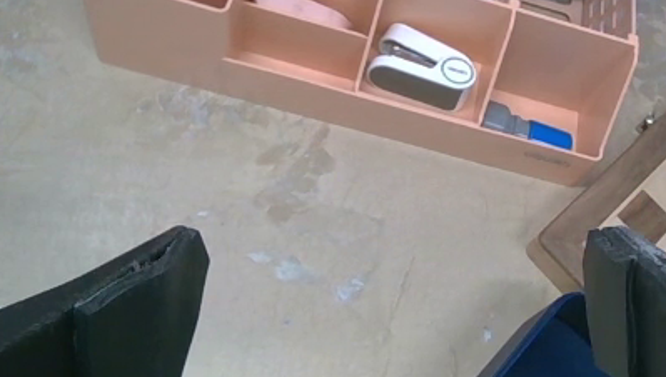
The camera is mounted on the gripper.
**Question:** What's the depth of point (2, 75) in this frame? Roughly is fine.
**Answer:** Approximately 0.46 meters.

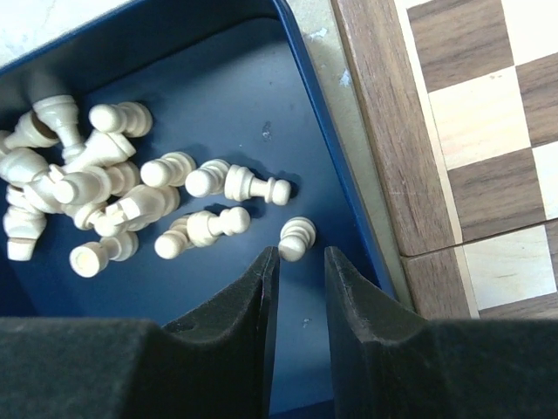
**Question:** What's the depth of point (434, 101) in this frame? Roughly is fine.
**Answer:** Approximately 0.13 meters.

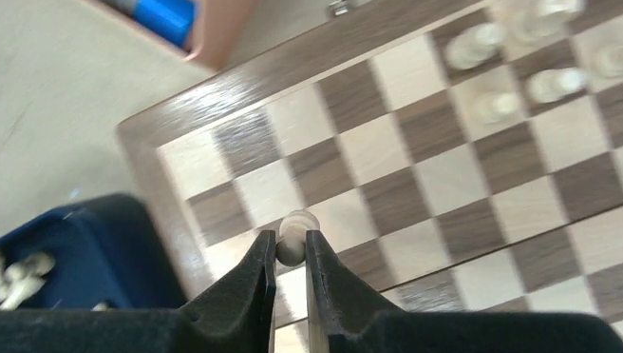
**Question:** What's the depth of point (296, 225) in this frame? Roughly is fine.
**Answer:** Approximately 0.15 meters.

